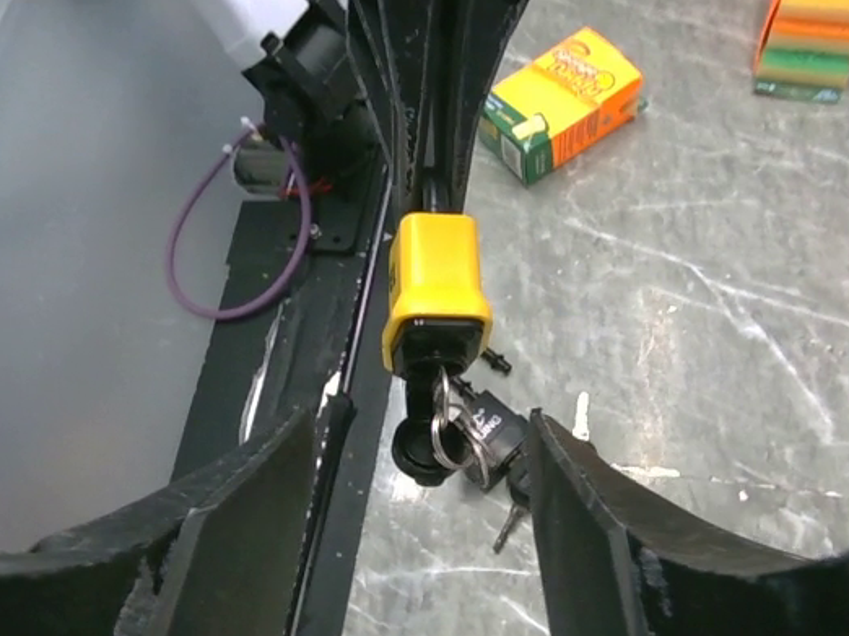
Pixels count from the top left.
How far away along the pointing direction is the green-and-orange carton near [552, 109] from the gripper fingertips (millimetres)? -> 391 mm
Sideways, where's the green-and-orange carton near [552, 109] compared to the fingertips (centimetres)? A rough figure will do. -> 9 cm right
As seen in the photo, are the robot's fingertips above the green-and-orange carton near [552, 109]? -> no
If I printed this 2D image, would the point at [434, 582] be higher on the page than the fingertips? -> no
